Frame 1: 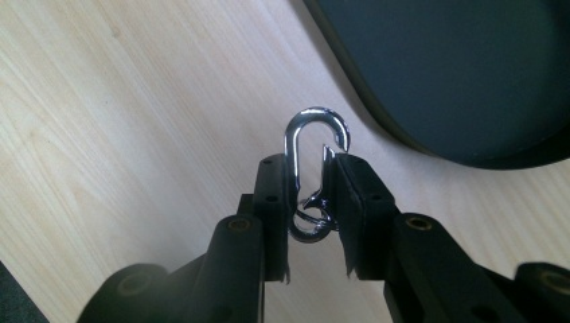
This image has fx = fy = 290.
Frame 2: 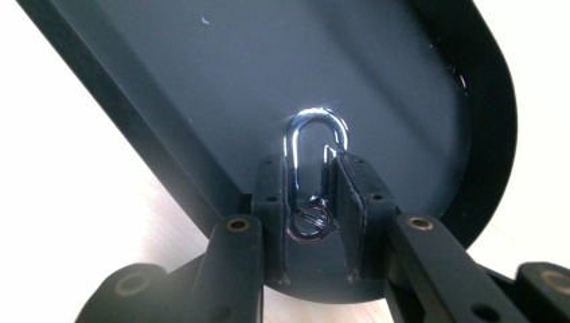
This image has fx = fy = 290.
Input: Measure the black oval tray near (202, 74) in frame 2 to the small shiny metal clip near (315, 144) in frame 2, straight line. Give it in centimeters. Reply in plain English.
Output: About 7.1 cm, straight-line.
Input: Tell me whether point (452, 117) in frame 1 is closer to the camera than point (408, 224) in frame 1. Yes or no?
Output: no
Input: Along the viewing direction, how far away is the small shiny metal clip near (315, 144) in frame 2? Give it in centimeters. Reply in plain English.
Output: The depth is 15.8 cm.
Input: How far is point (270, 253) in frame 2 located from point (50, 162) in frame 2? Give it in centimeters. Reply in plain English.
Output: I get 14.3 cm.
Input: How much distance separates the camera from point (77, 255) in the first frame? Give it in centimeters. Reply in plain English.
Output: The camera is 18.5 cm from point (77, 255) in the first frame.
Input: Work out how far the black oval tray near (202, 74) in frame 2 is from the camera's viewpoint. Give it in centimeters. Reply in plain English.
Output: 15.4 cm from the camera.
